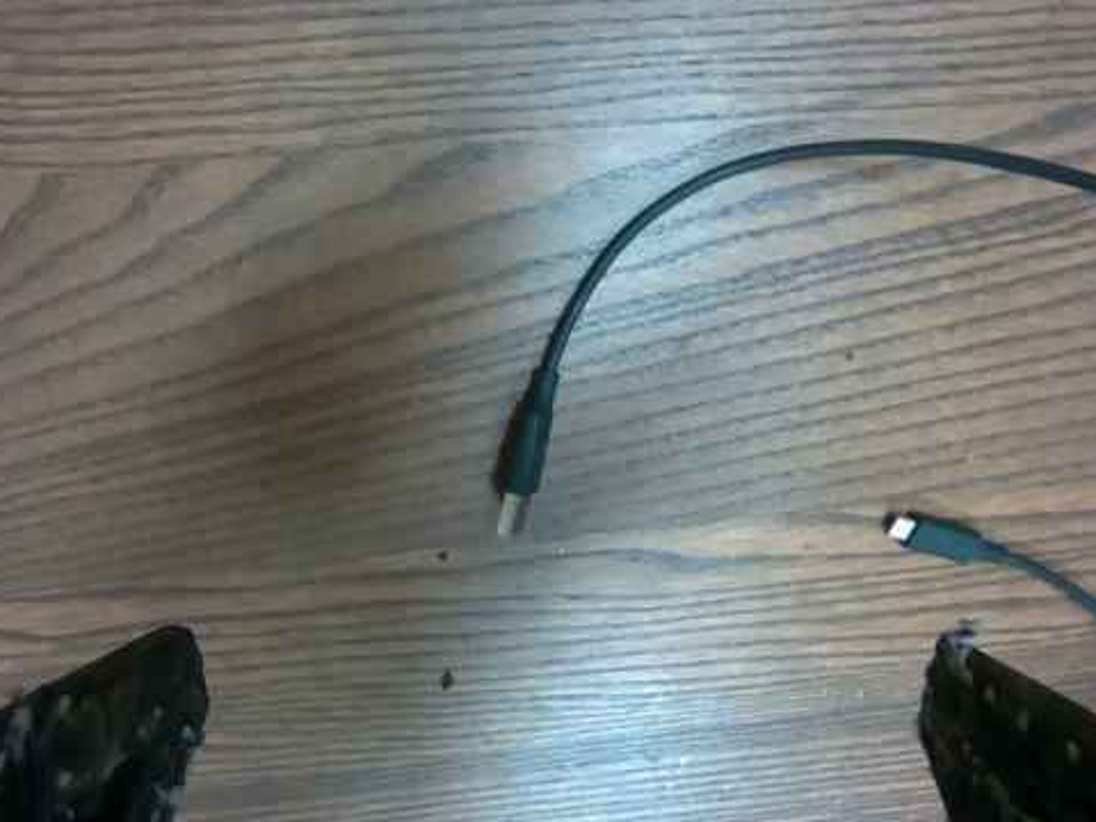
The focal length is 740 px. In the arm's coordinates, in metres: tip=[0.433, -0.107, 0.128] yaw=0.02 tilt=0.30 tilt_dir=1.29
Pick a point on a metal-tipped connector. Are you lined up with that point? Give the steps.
Metal-tipped connector: pixel (517, 503)
Where the gripper would land: (530, 453)
Error right in the image ~ -0.004 m
Error up in the image ~ -0.017 m
Image right, in the arm's axes = (cos(yaw), sin(yaw)) = (cos(0.02), sin(0.02)) = (1.000, 0.020)
Image up, in the arm's axes = (-sin(yaw), cos(yaw)) = (-0.020, 1.000)
Move = error right * image right + error up * image up = -0.004 * (1.000, 0.020) + (-0.017) * (-0.020, 1.000) = (-0.004, -0.017) m
Target = tip + move = (0.433, -0.107) + (-0.004, -0.017) = (0.429, -0.124) m
Distance to move = sqrt((-0.004)**2 + (-0.017)**2) = 0.017 m
Lined up (within 0.02 m)? 0.017 < 0.02, so yes
